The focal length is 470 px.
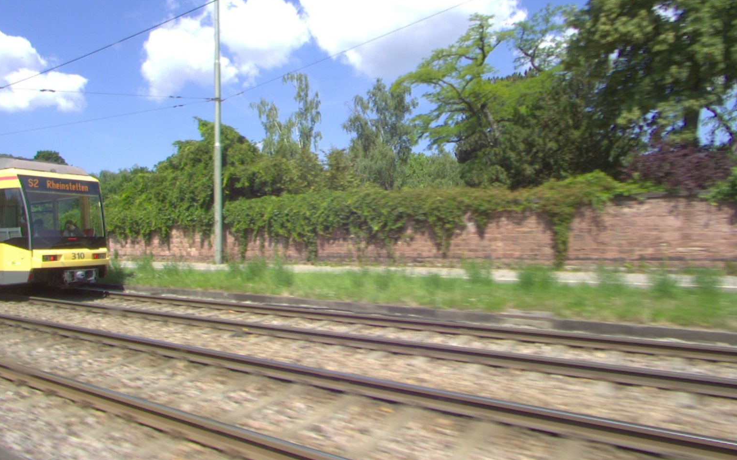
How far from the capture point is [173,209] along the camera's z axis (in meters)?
21.7

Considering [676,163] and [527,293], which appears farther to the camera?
[676,163]

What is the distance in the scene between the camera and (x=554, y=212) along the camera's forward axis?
45.9 ft

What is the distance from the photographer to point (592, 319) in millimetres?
7039

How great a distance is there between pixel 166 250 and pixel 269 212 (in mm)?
6924

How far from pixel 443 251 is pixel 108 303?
9872 mm

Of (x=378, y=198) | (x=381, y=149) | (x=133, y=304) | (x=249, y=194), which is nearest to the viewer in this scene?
(x=133, y=304)

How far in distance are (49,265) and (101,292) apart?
6.16 ft

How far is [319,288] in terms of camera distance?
10270mm

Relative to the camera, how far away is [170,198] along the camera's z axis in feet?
70.8

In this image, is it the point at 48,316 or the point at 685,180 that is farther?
the point at 685,180

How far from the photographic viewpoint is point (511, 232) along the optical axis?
14.8 m

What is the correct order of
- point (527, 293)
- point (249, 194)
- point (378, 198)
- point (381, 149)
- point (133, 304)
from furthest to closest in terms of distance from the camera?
point (381, 149) > point (249, 194) > point (378, 198) > point (133, 304) > point (527, 293)

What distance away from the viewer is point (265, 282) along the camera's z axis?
11.3 metres

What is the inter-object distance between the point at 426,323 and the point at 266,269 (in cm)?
673

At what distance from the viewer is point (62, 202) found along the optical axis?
14.3 m

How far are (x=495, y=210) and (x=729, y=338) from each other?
9097 millimetres

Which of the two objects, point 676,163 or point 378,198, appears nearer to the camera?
point 676,163

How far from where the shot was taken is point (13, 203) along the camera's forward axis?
622 inches

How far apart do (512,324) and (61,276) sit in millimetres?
10610

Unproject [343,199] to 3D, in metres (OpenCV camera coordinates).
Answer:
(-0.93, -1.09, 17.39)

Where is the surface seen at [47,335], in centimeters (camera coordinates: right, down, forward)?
(-507, 160, 725)

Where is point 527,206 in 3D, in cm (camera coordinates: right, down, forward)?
(478, -68, 1440)
